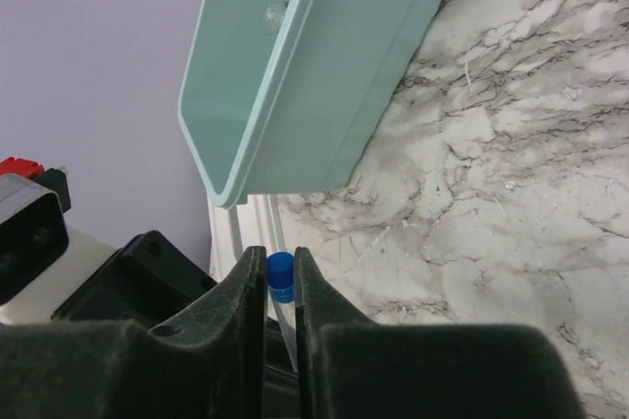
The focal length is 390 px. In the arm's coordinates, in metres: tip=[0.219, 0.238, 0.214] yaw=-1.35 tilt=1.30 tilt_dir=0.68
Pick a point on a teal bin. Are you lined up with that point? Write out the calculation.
Teal bin: at (302, 51)
Where the gripper would land if lowered vertically: (549, 260)
Error right in the image ≈ -0.085 m
Error up in the image ≈ 0.150 m
Image right, in the arm's axes = (cos(yaw), sin(yaw)) = (cos(-1.35), sin(-1.35)) = (0.219, -0.976)
Image up, in the arm's axes = (-sin(yaw), cos(yaw)) = (0.976, 0.219)
Move = error right × image right + error up × image up = -0.085 × (0.219, -0.976) + 0.150 × (0.976, 0.219) = (0.128, 0.116) m
Goal = tip + move = (0.219, 0.238) + (0.128, 0.116) = (0.347, 0.354) m
Length of the move = √(0.128² + 0.116²) = 0.173 m
Lined up (within 0.02 m)? 0.173 ≥ 0.02, so no
